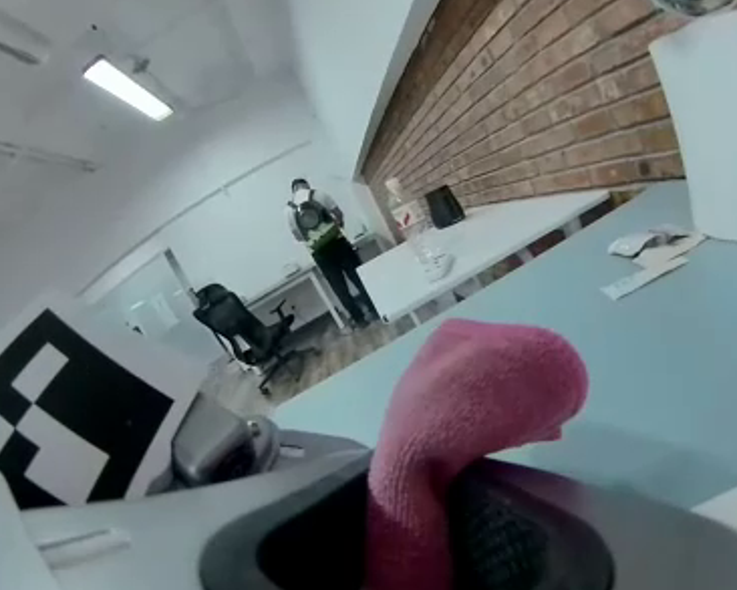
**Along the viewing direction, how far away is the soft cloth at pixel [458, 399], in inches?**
3 inches

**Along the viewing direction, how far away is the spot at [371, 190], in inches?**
142 inches

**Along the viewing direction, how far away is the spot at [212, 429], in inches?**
3 inches

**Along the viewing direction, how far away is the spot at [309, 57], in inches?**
90 inches

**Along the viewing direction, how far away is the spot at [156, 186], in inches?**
141 inches

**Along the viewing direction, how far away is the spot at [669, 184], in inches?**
15 inches

